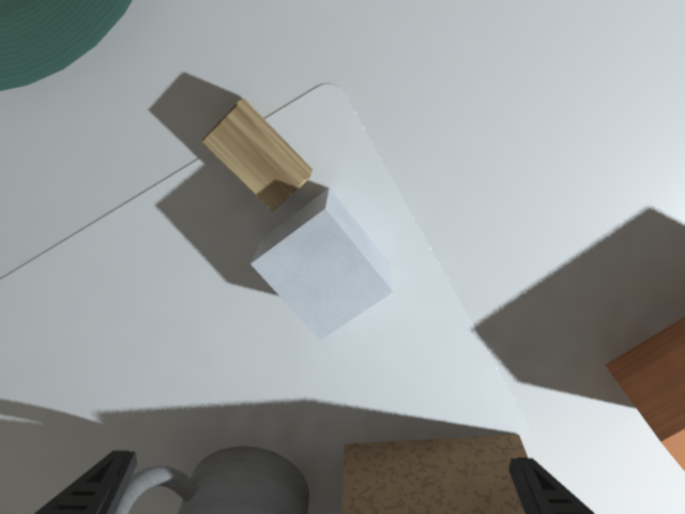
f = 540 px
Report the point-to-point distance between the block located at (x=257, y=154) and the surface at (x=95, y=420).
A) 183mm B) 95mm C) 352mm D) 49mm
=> A
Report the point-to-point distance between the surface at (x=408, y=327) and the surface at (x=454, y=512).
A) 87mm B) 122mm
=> A
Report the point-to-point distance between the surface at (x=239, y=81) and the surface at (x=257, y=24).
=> 24mm.
